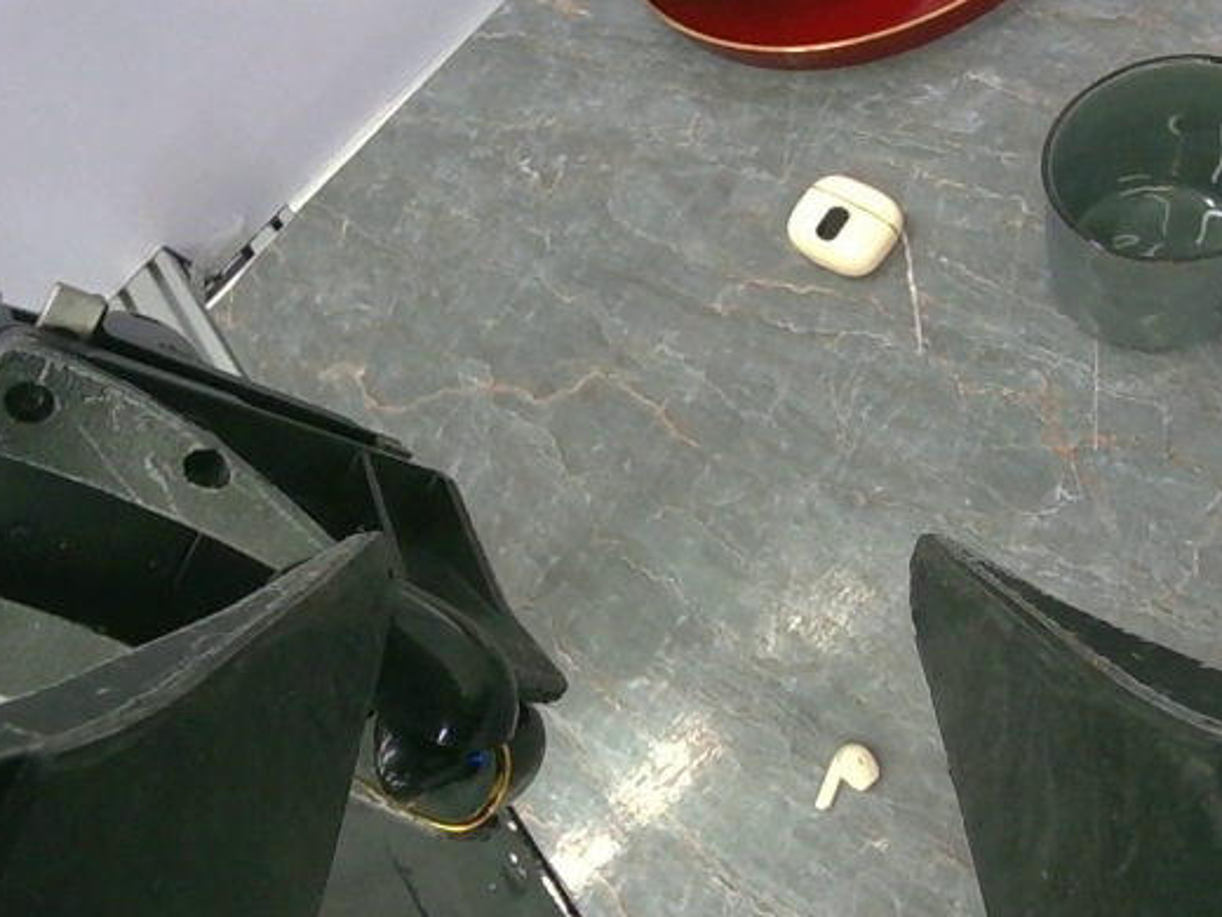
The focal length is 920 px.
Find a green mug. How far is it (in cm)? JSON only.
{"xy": [1178, 168], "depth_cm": 37.9}
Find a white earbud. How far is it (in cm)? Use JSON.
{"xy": [856, 767], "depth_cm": 37.4}
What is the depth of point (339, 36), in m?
0.653
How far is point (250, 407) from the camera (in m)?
0.203
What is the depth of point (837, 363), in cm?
45.0
